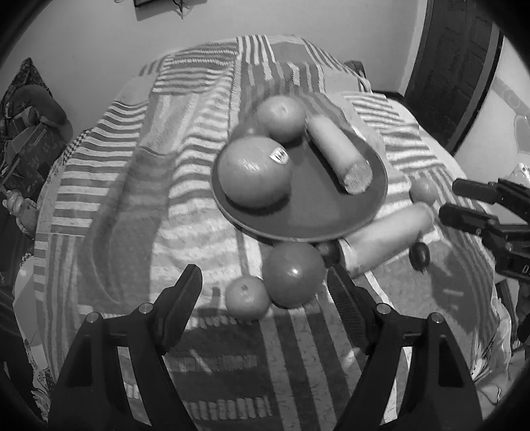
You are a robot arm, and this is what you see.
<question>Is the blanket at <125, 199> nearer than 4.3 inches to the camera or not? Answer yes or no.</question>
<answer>No</answer>
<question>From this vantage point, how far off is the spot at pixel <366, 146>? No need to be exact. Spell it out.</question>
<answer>Nine inches</answer>
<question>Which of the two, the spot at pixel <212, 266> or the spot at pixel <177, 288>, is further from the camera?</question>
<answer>The spot at pixel <212, 266></answer>
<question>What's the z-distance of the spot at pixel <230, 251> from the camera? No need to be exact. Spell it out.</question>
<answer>Seven inches</answer>
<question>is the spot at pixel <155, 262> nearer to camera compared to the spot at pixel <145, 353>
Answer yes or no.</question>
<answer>No</answer>
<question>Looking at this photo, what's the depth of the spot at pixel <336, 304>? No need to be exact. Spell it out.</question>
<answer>Four inches</answer>
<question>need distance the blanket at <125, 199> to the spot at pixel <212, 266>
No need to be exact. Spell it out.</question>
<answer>Six inches</answer>
